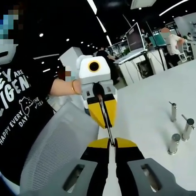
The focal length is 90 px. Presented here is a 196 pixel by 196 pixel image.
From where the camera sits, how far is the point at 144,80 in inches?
19.91

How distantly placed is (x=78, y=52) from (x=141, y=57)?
340.1cm

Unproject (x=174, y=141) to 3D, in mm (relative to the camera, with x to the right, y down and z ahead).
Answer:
(132, 77, 92)

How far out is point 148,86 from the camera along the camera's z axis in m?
0.413

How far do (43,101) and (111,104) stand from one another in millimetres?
279

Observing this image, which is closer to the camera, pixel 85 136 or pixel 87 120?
pixel 85 136

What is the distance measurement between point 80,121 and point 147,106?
279 millimetres

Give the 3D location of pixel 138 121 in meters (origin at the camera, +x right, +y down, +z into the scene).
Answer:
(0.136, 0.081, 0.261)

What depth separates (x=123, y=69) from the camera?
187.4 cm

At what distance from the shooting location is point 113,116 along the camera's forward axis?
125 mm

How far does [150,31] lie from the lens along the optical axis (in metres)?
1.064

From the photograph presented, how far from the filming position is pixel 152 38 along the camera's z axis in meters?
1.169

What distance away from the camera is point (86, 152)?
70mm

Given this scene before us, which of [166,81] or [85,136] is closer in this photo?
[85,136]

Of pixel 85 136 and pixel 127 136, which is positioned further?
pixel 85 136

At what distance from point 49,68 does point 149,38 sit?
449.0 cm

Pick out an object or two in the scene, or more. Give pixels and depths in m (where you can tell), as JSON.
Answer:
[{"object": "cotter pin", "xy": [106, 120], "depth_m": 0.126}, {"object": "grey mesh chair", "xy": [58, 151]}]

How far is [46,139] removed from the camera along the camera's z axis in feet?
0.692
